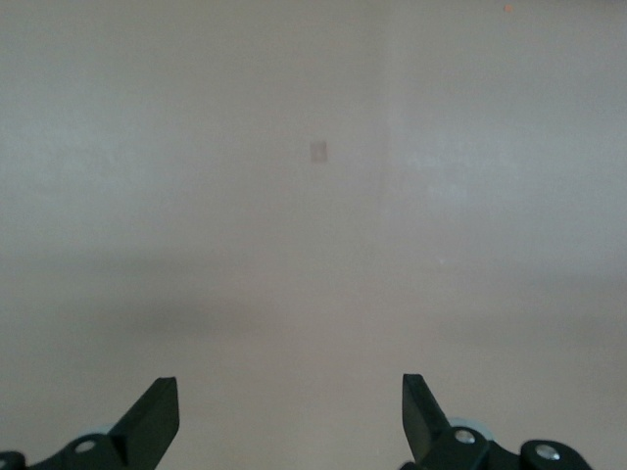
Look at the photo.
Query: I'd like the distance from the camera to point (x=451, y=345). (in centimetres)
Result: 58.6cm
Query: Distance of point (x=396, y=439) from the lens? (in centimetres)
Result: 59.8cm
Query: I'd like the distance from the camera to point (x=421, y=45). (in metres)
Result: 0.537m
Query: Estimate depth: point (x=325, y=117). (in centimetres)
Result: 54.1cm
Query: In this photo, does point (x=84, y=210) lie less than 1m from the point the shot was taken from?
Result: Yes
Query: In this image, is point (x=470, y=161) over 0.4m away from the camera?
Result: Yes
